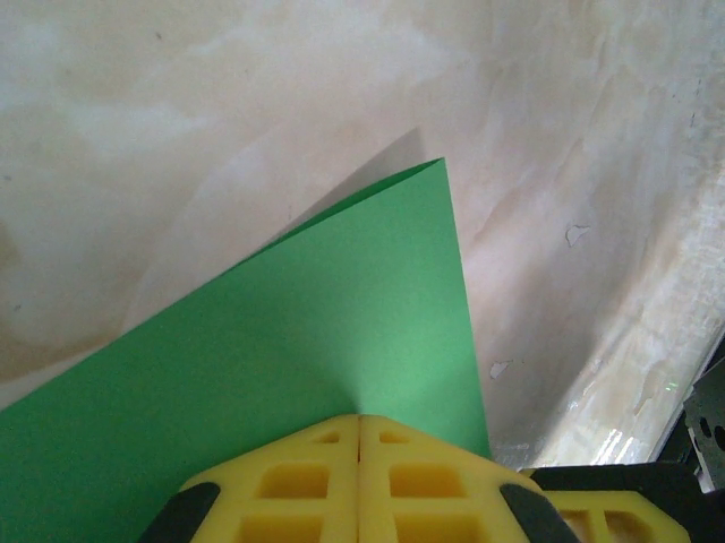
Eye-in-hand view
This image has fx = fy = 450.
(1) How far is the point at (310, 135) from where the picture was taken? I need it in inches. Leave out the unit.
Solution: 2.8
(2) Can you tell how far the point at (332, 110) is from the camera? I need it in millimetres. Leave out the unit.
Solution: 74
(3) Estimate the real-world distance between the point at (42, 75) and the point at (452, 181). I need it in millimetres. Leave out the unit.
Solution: 75
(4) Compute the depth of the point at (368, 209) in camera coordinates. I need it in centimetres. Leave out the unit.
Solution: 8.1
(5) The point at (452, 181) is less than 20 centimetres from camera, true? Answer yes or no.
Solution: Yes
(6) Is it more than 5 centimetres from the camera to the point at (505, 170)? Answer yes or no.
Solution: Yes
